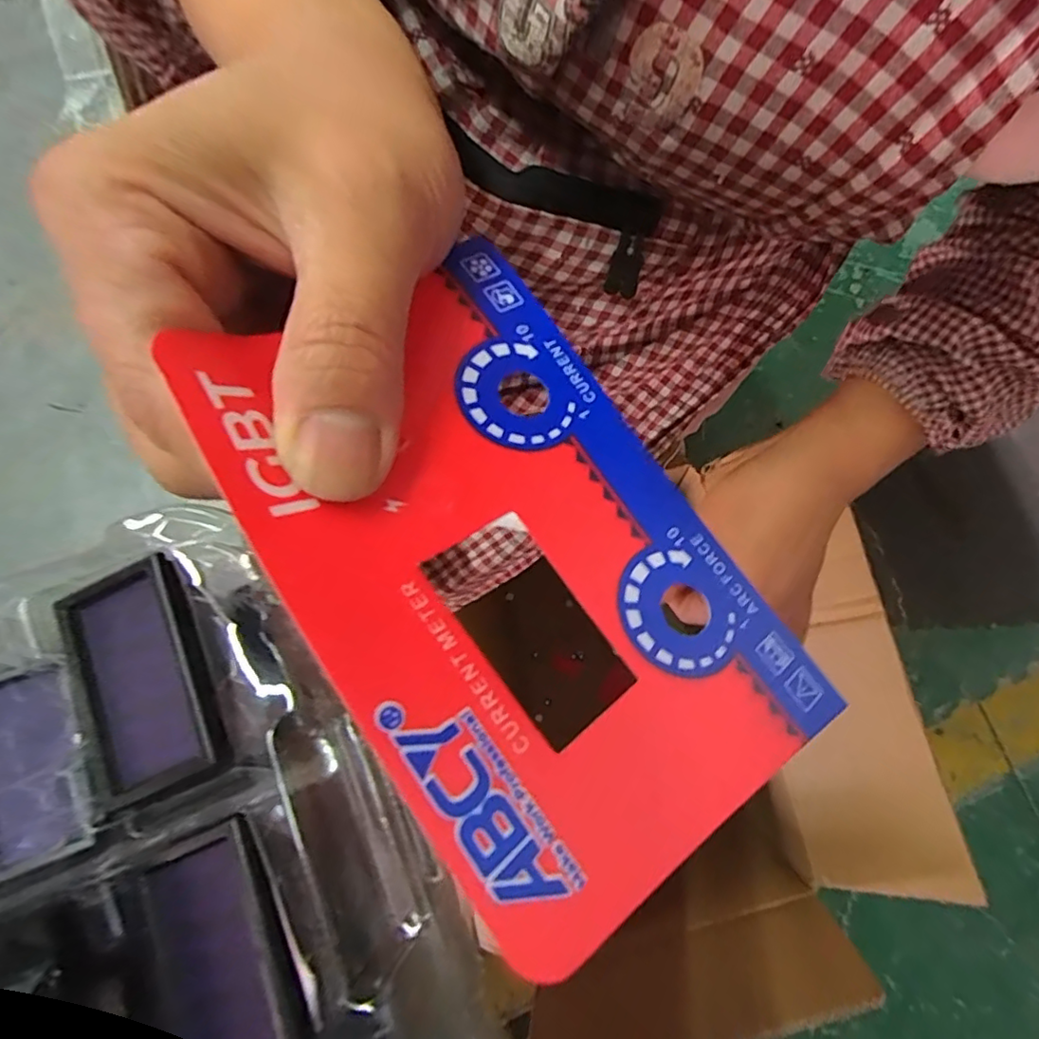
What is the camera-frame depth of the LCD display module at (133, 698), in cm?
11.5
